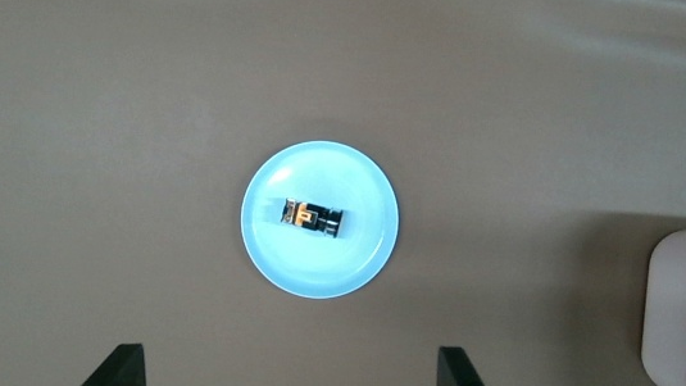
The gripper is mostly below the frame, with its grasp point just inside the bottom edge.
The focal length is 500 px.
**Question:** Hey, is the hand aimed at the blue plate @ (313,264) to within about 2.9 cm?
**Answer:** No.

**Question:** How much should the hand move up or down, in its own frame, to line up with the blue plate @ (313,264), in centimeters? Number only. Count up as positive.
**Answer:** -7

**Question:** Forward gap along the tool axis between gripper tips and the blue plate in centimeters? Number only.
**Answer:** 43

